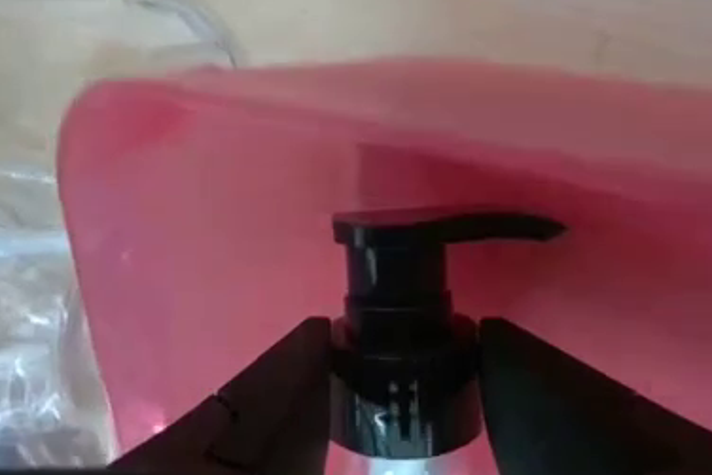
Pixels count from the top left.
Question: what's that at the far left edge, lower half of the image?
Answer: crinkled clear plastic

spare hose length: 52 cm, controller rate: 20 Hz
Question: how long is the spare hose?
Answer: The spare hose is 52 cm long.

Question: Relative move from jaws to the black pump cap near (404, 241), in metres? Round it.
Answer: 0.00 m to the left, 0.02 m up and 0.01 m back in the hand's frame.

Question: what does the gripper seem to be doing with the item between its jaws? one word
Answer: Grasping

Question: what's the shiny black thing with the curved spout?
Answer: It's a pump dispenser top for a bottle.

